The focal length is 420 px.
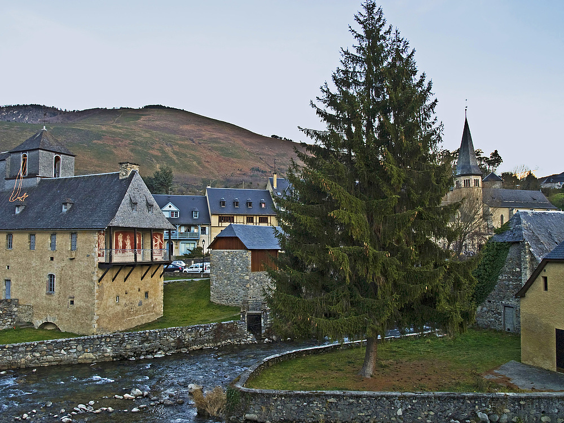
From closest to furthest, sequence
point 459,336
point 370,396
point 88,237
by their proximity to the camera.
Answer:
point 370,396, point 459,336, point 88,237

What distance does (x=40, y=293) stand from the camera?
26.7 meters

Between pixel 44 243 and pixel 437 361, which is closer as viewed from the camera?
pixel 437 361

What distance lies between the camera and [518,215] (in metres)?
22.2

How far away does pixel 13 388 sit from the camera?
17969 millimetres

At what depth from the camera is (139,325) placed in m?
27.2

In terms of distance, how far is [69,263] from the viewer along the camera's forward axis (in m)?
25.7

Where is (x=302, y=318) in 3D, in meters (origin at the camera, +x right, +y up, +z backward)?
(0.67, -3.56, -14.15)

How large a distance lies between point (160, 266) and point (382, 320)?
19.3 m

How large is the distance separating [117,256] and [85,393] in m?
9.72

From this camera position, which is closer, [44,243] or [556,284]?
[556,284]

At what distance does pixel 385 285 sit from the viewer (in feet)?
45.0

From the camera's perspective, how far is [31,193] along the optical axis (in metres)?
30.1

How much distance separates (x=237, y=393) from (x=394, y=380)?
214 inches

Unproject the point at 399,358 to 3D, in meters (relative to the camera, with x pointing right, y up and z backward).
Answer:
(4.87, -6.13, -17.66)

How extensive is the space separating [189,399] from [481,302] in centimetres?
1575

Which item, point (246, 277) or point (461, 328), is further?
point (246, 277)

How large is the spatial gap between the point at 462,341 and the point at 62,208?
24.9 metres

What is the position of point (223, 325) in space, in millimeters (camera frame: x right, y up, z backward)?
(-3583, -7010, -26062)

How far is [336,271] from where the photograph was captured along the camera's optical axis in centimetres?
1540

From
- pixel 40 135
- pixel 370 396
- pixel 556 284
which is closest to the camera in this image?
pixel 370 396

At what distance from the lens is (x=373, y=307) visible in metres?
14.0

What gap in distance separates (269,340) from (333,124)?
1601 centimetres
